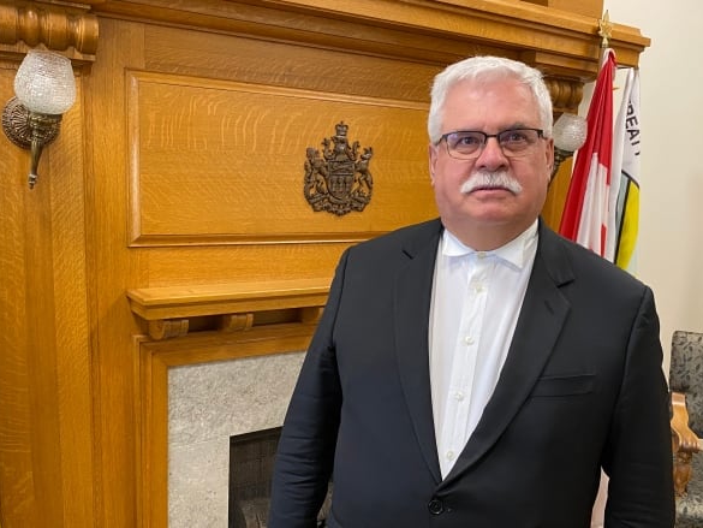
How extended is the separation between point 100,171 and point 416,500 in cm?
116

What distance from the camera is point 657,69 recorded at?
2825mm

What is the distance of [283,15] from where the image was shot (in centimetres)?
174

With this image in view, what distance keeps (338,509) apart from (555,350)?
0.50 metres

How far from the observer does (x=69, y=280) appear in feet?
5.33

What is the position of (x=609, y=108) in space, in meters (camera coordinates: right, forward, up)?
(0.94, 2.24, 0.56)

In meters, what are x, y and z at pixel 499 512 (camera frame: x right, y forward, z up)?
(0.24, 1.01, -0.40)

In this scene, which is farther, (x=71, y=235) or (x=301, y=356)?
(x=301, y=356)

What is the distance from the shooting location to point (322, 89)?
1955 mm

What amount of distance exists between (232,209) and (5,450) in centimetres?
86

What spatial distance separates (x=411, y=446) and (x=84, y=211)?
108 centimetres

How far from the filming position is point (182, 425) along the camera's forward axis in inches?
74.9

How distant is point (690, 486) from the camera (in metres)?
2.14

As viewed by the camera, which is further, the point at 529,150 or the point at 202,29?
the point at 202,29

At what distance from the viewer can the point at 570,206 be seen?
7.50ft

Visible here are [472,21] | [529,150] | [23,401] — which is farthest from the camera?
[472,21]

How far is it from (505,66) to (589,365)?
1.65 feet

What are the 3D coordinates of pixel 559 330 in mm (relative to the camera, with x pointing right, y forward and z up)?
(344, 1022, -109)

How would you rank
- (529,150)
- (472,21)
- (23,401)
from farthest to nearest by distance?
1. (472,21)
2. (23,401)
3. (529,150)

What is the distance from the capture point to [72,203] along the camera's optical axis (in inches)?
63.3

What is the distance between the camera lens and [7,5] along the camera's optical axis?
4.60 ft

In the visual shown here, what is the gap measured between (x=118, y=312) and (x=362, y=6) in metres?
1.09

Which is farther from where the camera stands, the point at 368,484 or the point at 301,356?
the point at 301,356
